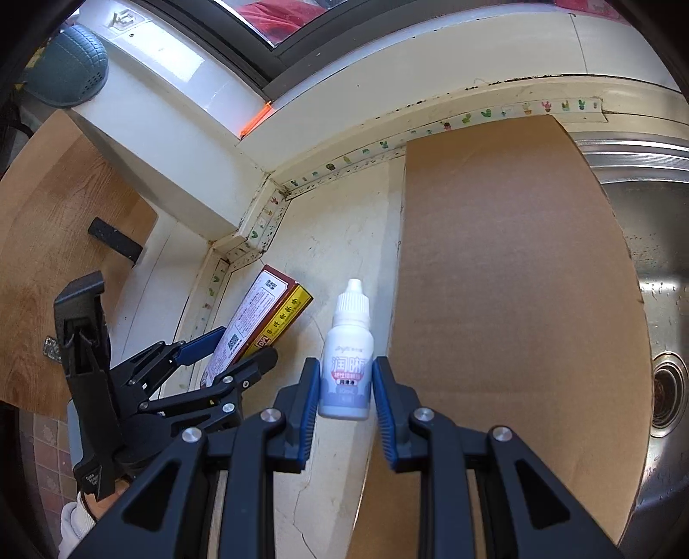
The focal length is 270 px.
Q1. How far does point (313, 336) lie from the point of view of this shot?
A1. The depth is 21.4 centimetres.

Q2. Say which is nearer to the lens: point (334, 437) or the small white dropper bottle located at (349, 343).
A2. The small white dropper bottle located at (349, 343) is nearer the lens.

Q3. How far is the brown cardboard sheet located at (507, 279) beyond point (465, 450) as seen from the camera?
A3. Roughly 6.6 centimetres farther from the camera.

